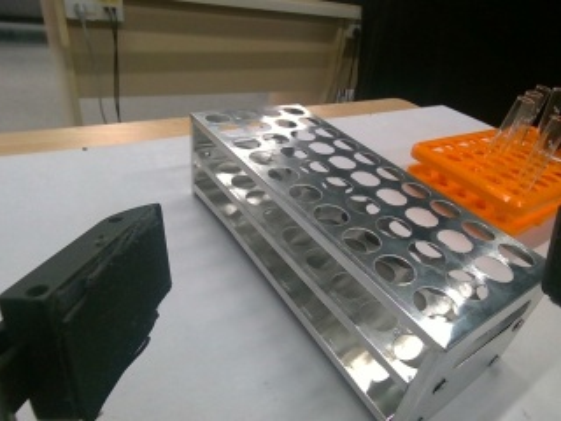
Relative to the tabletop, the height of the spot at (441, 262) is 75 millimeters.
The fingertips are 123 millimeters off the tabletop.
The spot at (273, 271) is 17 millimeters above the tabletop.
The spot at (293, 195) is 75 millimeters above the tabletop.
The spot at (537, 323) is 0 millimeters above the tabletop.
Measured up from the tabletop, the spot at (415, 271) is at 75 millimeters.
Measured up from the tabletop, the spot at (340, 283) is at 47 millimeters.
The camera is 183 millimeters above the tabletop.
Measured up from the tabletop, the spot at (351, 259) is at 74 millimeters.
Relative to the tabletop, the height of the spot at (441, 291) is 75 millimeters.
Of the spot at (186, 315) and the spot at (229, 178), the spot at (186, 315) is lower.
